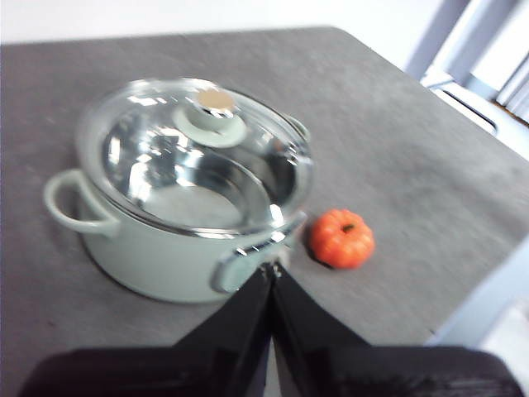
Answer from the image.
Side to side, the width of the orange pumpkin at <342, 241> is about 0.083 m.
The camera's distance to the lid at <193, 157> comes out to 0.505 m.
